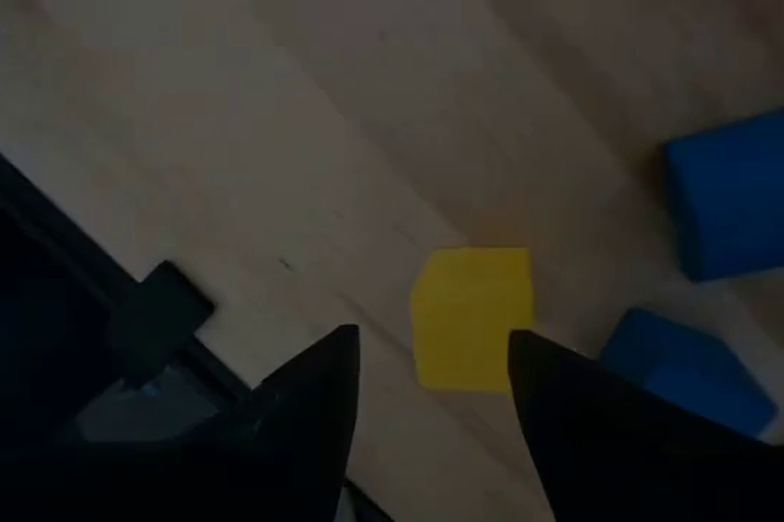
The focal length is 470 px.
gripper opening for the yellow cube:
31 mm
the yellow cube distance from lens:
122 mm
